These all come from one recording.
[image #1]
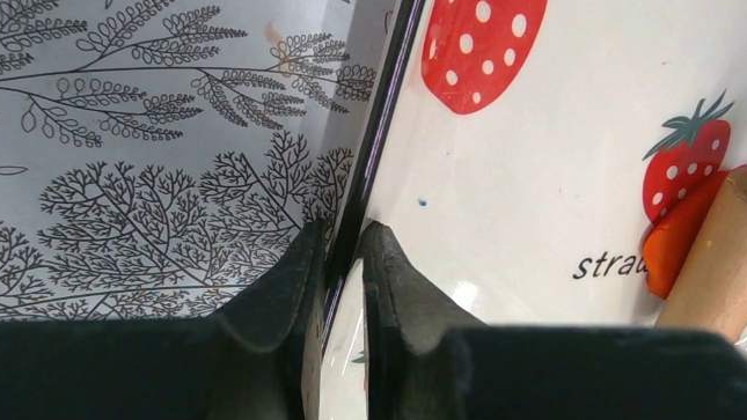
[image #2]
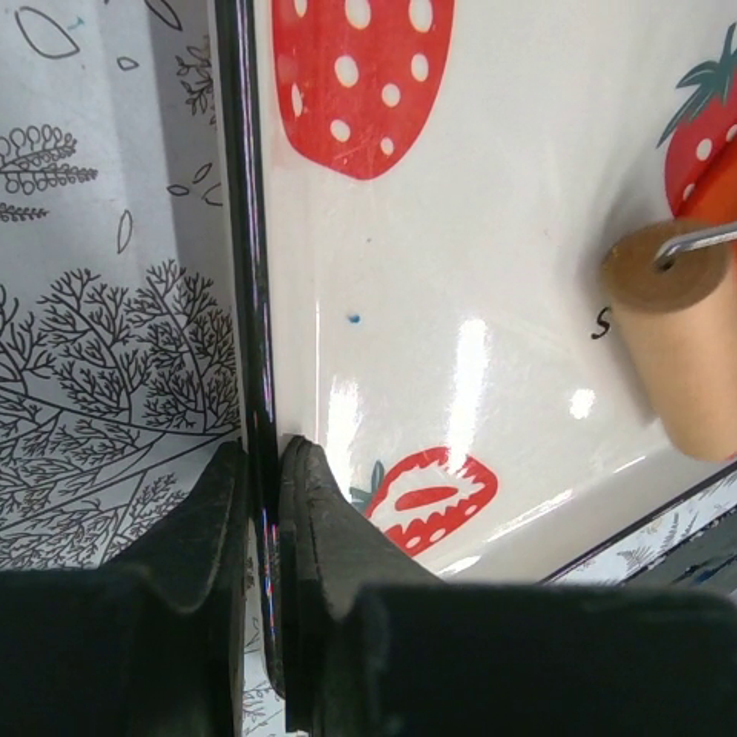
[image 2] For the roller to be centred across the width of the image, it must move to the left.
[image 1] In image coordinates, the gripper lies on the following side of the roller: left.
